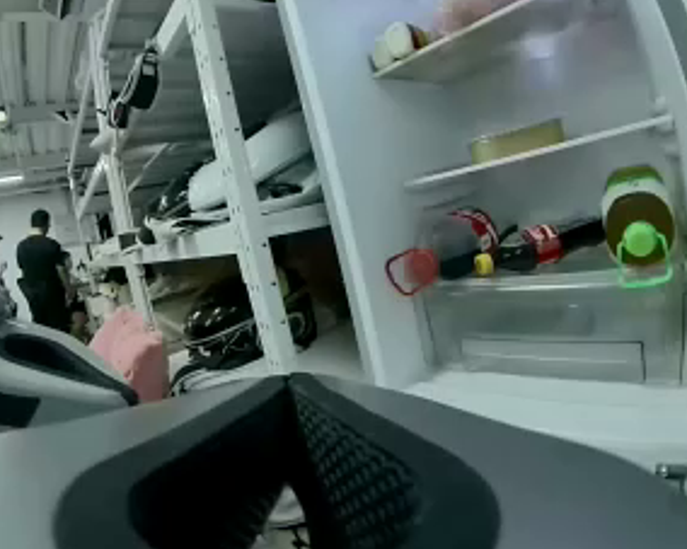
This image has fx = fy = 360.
### Looking at this photo, what's the depth of the container near 516,141? (in cm) Round it. Return JSON.
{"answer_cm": 54}

### If you measured from the camera, would the spot at pixel 6,61 or the spot at pixel 226,83 be closer? Return JSON.
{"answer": "spot at pixel 226,83"}

### Find the distance between the spot at pixel 465,13 and the camera. (in cm) Round it. Return JSON.
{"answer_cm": 43}

